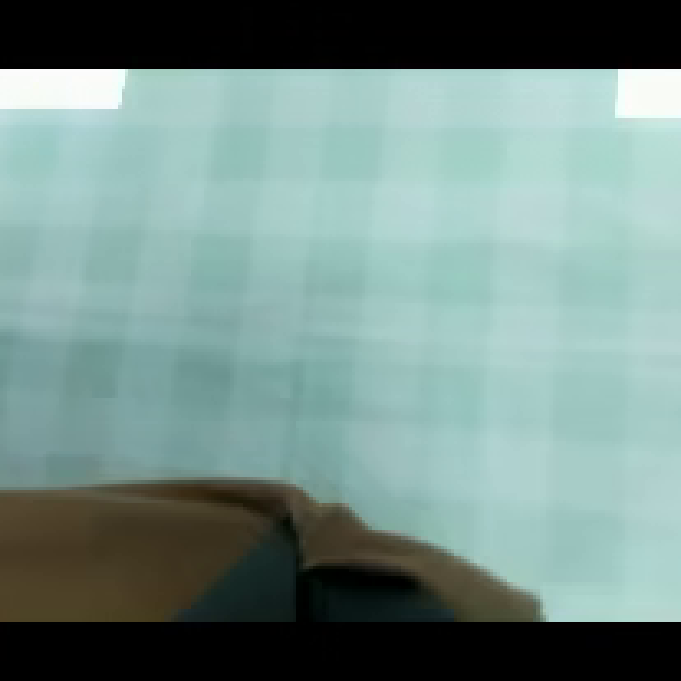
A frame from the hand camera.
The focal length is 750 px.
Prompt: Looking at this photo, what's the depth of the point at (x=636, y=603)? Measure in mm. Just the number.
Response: 403

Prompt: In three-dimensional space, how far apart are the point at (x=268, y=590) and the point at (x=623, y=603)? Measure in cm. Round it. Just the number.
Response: 33

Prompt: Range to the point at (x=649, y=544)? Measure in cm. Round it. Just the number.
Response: 41

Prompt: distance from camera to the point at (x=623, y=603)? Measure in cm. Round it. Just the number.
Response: 40

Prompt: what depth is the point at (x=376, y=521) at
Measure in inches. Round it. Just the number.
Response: 17

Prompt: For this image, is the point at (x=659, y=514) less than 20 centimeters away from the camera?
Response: No

